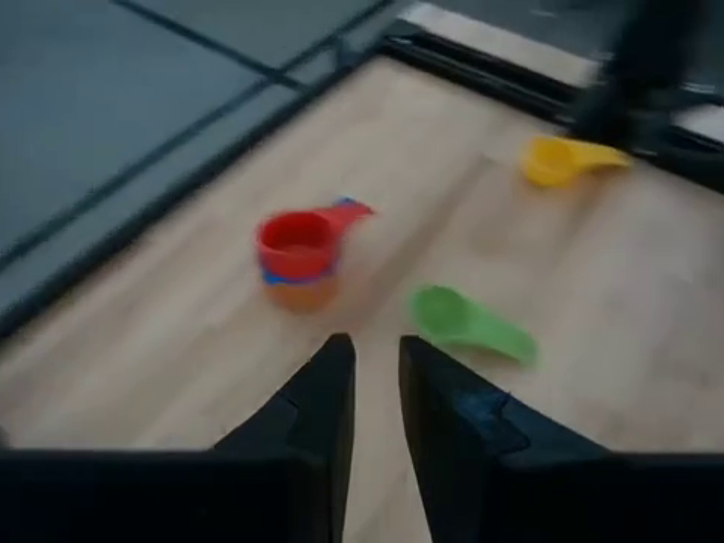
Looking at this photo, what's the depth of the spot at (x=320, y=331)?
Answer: 496 millimeters or so.
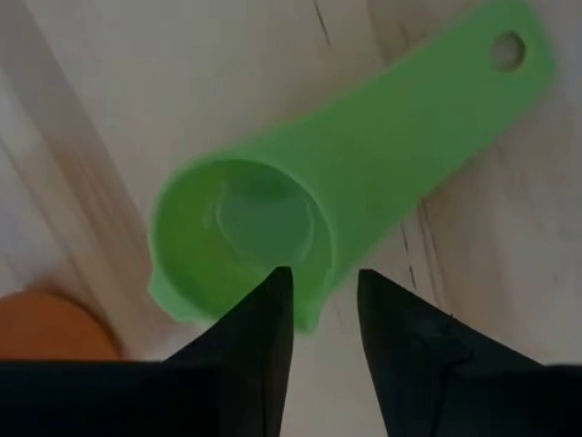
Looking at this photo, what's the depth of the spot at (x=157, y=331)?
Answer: 190 millimeters or so.
